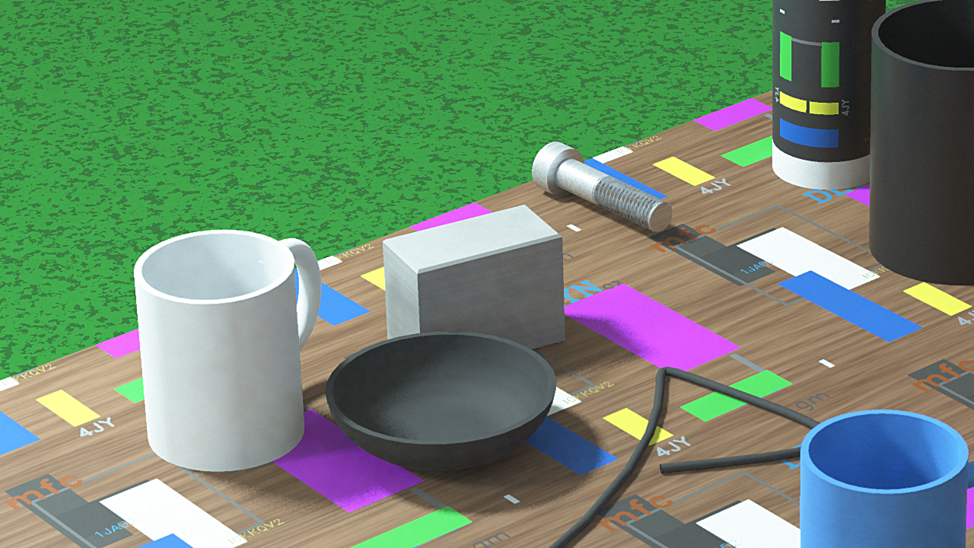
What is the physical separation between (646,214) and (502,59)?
1.751 meters

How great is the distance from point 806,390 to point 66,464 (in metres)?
0.330

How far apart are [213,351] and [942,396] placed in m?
0.326

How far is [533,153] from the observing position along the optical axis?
11.245 ft

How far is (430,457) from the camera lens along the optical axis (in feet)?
5.437

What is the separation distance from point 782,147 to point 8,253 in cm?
147.6

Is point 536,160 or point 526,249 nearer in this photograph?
point 526,249

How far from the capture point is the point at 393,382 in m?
1.732

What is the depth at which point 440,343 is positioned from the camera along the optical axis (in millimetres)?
1738

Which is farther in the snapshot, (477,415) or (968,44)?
(968,44)

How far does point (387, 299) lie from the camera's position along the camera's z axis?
69.84 inches

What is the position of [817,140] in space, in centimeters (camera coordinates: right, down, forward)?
(16.2, -6.5, 190.5)

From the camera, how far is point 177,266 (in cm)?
171.4

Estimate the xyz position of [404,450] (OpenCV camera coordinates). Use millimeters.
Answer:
(-35, 75, 1656)

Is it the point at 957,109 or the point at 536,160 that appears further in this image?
the point at 536,160

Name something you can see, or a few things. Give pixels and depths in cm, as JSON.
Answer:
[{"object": "mug", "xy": [224, 346], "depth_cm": 166.5}]

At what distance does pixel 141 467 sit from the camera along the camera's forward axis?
1.698 metres

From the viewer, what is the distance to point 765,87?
3.532 m
